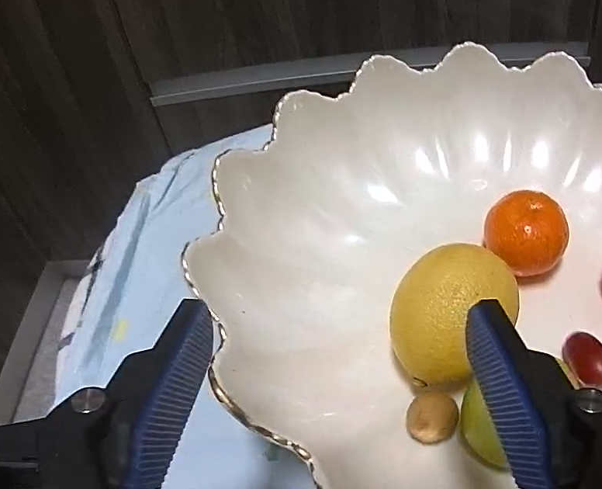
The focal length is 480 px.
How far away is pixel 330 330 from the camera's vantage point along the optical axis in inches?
9.14

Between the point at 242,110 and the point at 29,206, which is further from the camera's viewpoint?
the point at 29,206

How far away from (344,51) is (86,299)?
1.347 ft

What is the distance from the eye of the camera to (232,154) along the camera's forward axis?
9.49 inches

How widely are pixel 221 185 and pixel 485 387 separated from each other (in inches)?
6.55

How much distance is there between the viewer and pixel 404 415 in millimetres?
197

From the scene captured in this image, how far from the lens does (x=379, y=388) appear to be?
209 mm

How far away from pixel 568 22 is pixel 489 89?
1.063ft

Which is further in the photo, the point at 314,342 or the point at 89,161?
the point at 89,161

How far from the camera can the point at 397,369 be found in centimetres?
21.5

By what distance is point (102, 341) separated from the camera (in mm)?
249

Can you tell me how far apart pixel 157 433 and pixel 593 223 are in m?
0.261

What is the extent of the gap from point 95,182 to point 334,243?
58.9 cm

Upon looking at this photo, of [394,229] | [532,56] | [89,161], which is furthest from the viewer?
[89,161]

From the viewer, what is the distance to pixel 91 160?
2.257 feet

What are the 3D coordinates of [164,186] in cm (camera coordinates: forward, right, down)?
(33.5, -9.9, -4.0)

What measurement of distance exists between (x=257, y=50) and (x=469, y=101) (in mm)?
335

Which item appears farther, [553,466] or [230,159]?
[230,159]

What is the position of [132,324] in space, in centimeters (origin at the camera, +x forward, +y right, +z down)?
(25.7, -9.5, 4.7)

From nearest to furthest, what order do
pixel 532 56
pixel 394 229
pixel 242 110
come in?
pixel 394 229 < pixel 532 56 < pixel 242 110

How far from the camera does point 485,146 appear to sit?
284 mm

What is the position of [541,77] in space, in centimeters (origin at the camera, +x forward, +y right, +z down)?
(26.3, 15.3, -10.4)

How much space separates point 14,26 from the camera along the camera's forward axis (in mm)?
514
